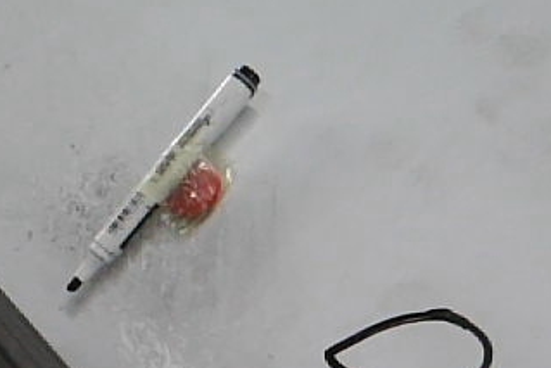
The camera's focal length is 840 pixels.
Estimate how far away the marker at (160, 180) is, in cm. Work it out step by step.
Real size ≈ 14.2 cm
Edge pixels: (68, 291), (252, 71)
Size in pixels = √((252 − 68)² + (291 − 71)²) = 287 px
Distance from the camera = focal length × real size ÷ size in pixels = 840 × 14.2 ÷ 287 = 41.6 cm
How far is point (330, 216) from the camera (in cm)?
38.8
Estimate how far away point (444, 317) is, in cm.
34.9
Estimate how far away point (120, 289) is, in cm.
41.8
